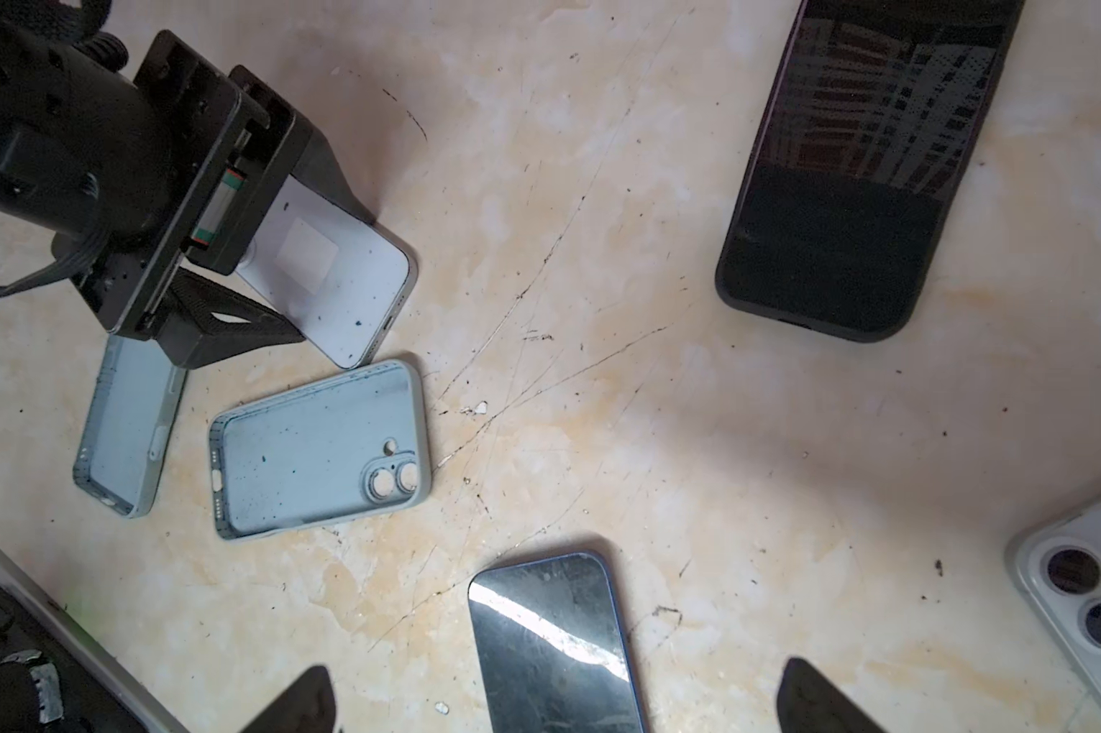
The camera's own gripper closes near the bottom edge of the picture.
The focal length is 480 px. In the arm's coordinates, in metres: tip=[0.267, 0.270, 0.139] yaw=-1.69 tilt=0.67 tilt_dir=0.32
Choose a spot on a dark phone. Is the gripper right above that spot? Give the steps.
Dark phone: at (844, 171)
Going straight down, the gripper lands at: (639, 581)
Offset right in the image ≈ 0.086 m
Offset up in the image ≈ 0.153 m
Image right, in the arm's axes = (cos(yaw), sin(yaw)) = (cos(-1.69), sin(-1.69)) = (-0.119, -0.993)
Image up, in the arm's axes = (-sin(yaw), cos(yaw)) = (0.993, -0.119)
Move = offset right * image right + offset up * image up = 0.086 * (-0.119, -0.993) + 0.153 * (0.993, -0.119) = (0.142, -0.104) m
New position = tip + move = (0.267, 0.270) + (0.142, -0.104) = (0.409, 0.166) m
Length of the move = sqrt(0.142^2 + (-0.104)^2) = 0.176 m
Lined up (within 0.02 m)? 0.176 >= 0.02, so no
